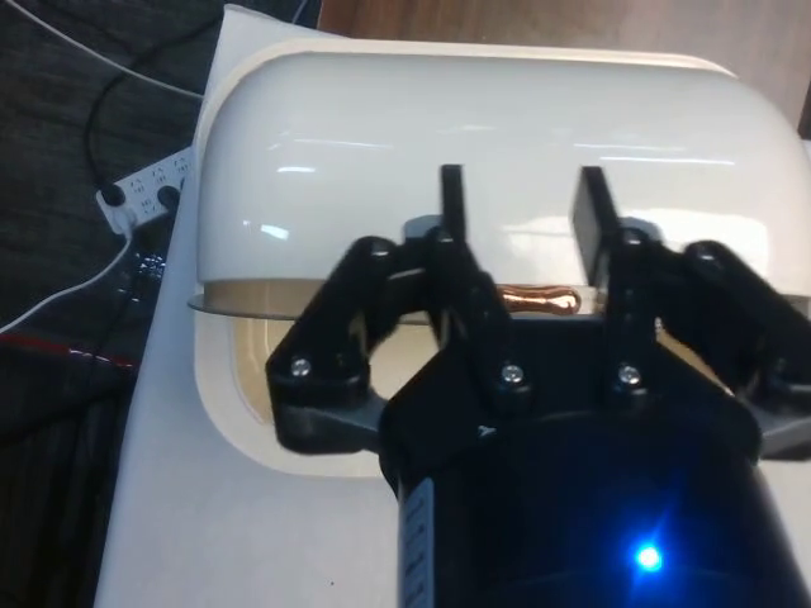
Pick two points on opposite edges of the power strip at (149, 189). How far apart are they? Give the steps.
Physical span ≈ 8.6 cm
Endpoints: (140, 170), (162, 214)
Span in pixels = sqrt((162 - 140)^2 + (214 - 170)^2) = 49 px
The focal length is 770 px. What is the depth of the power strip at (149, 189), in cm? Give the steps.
Distance from the camera = focal length * physical span / span in pixels = 770 * 8.6 / 49 = 135.1 cm
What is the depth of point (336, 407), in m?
0.166
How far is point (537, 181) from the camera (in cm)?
34.9
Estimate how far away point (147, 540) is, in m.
0.615
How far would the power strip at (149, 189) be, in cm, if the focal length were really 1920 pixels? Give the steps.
Distance from the camera = focal length * physical span / span in pixels = 1920 * 8.6 / 49 = 337.0 cm
